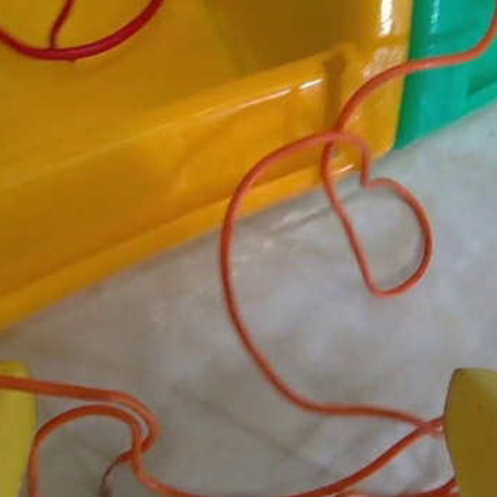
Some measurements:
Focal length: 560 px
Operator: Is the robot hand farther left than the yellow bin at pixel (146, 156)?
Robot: no
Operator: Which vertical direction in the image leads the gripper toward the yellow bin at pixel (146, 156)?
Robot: up
